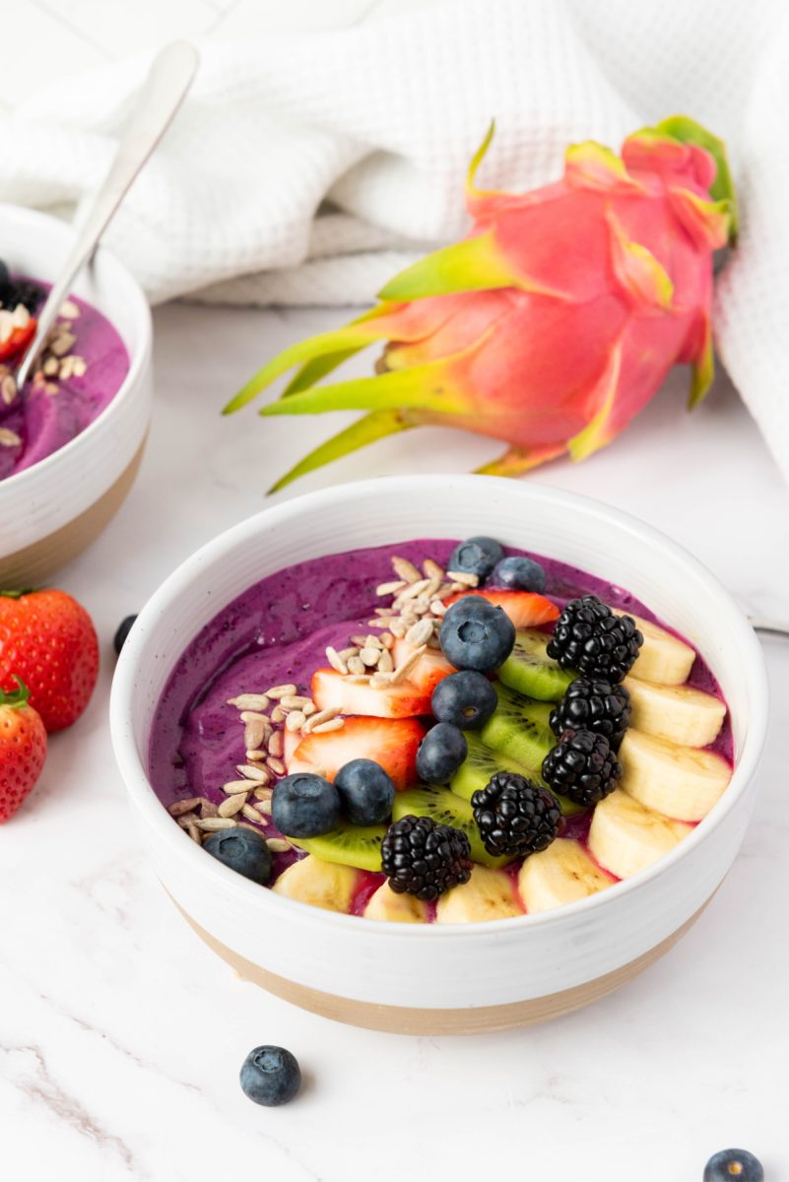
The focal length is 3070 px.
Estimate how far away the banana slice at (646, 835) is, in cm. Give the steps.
Edges: (595, 810), (673, 850)
True span: about 1.8 cm
Span in the image = sqrt((673 - 595)^2 + (850 - 810)^2) = 88 px
Depth = focal length * true span / span in the image = 3070 * 1.8 / 88 = 62.8 cm
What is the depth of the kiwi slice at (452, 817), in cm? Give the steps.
Edges: (394, 800), (511, 861)
True span: about 2.8 cm
Span in the image = sqrt((511 - 394)^2 + (861 - 800)^2) = 132 px
Depth = focal length * true span / span in the image = 3070 * 2.8 / 132 = 65.1 cm
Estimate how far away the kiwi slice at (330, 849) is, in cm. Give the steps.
Edges: (287, 838), (382, 840)
True span: about 2.0 cm
Span in the image = sqrt((382 - 287)^2 + (840 - 838)^2) = 95 px
Depth = focal length * true span / span in the image = 3070 * 2.0 / 95 = 64.6 cm
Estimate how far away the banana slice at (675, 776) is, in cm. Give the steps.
Edges: (619, 755), (727, 786)
True span: about 2.4 cm
Span in the image = sqrt((727 - 619)^2 + (786 - 755)^2) = 112 px
Depth = focal length * true span / span in the image = 3070 * 2.4 / 112 = 65.8 cm
